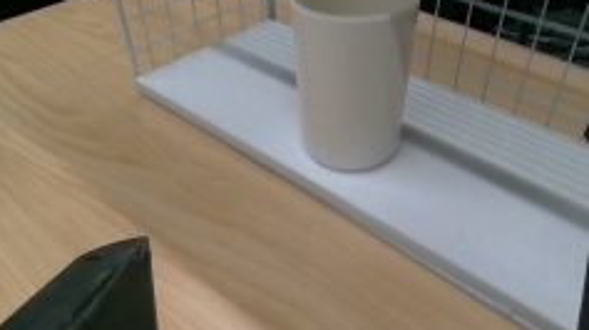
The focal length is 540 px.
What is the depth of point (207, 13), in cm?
55.6
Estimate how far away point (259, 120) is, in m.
0.395
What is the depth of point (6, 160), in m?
0.384
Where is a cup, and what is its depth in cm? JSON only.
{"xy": [354, 68], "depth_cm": 29.2}
